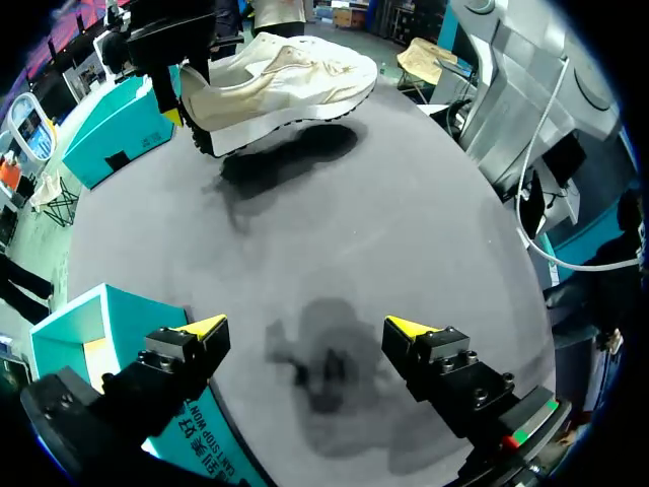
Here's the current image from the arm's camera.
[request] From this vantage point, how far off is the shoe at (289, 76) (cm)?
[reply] 18.9 cm
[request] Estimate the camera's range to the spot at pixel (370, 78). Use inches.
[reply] 9.0 in
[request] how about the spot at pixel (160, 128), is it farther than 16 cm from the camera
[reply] yes
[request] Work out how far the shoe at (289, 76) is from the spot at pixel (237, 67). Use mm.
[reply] 61 mm
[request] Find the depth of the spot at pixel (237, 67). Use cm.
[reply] 16.4 cm
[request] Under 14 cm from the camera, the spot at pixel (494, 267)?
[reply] no
